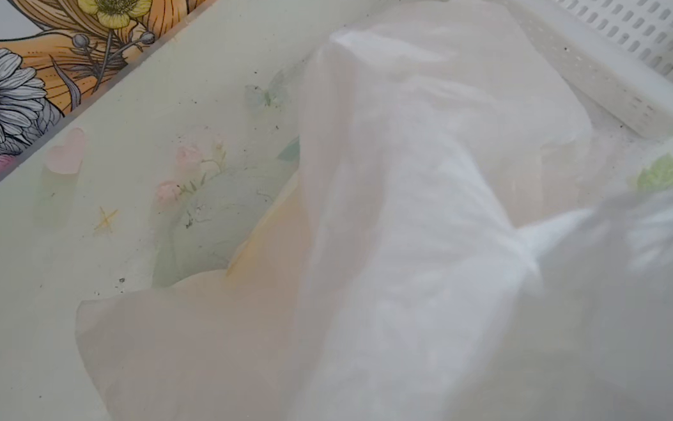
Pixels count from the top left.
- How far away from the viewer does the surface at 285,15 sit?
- That's 43.4 cm.
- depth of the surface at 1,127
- About 49.5 cm from the camera.
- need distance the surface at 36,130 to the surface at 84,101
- Close to 6.1 cm.
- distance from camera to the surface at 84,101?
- That's 52.0 cm.
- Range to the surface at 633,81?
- It's 21.0 cm away.
